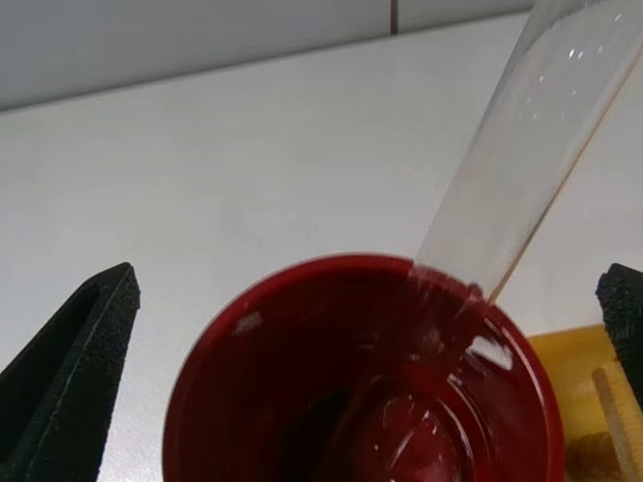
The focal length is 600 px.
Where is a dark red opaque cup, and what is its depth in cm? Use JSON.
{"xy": [224, 461], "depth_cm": 14.8}
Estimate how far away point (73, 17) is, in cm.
24.4
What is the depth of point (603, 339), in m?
0.198
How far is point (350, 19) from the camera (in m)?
0.264
